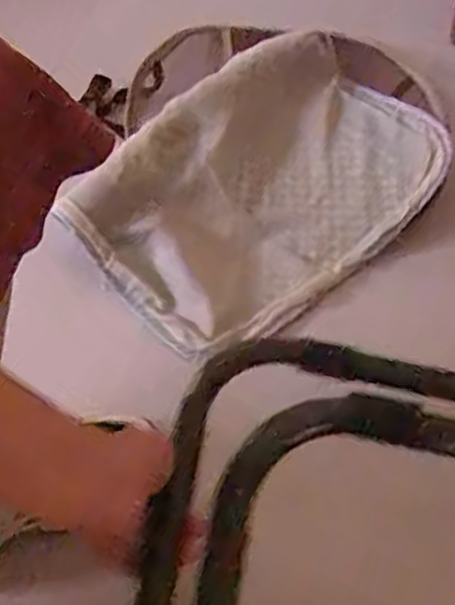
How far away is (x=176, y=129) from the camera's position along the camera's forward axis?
80.0 cm

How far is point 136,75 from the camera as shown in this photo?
2.988 ft

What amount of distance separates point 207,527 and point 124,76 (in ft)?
2.034

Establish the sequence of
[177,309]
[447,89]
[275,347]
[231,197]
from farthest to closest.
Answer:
1. [447,89]
2. [231,197]
3. [177,309]
4. [275,347]

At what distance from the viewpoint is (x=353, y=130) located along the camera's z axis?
874mm

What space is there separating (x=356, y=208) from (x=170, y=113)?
24.9 centimetres

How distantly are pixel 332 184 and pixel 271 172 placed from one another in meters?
0.078

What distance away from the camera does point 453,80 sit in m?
1.005

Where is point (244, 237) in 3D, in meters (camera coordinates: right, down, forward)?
(0.021, -0.077, 0.820)

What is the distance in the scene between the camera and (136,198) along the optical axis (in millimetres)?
770

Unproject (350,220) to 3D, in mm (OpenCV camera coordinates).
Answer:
(147, -99, 826)

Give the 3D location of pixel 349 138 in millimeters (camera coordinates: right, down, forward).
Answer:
(155, -208, 871)

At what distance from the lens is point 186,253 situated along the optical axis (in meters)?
0.792

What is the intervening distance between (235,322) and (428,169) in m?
0.297

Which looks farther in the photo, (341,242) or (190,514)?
(341,242)

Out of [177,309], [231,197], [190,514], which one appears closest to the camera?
[190,514]

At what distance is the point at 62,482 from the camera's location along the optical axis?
0.538 metres

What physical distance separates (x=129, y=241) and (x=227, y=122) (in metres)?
0.190

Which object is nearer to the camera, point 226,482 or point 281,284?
point 226,482

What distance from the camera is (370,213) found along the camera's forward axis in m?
0.828

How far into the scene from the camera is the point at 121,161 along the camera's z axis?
78.8cm

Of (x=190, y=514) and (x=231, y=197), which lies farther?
(x=231, y=197)

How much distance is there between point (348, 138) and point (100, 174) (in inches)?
12.54
